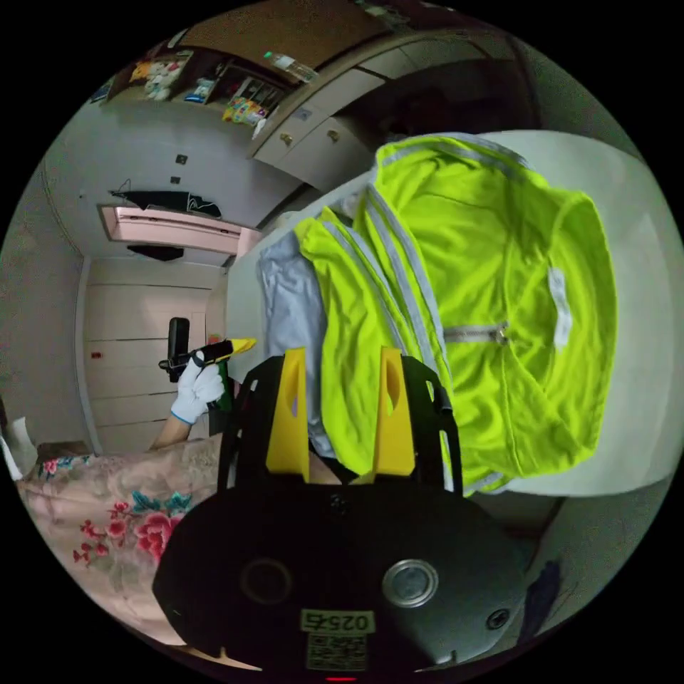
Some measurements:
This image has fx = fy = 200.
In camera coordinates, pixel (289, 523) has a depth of 3.9 cm.
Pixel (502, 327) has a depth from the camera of 15.3 cm.
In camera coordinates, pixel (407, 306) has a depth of 20.4 cm.
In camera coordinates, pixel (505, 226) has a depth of 13.9 cm.
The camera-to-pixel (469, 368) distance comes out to 17.7 cm.
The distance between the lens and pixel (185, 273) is 232.3 cm.
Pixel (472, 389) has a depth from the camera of 17.4 cm.
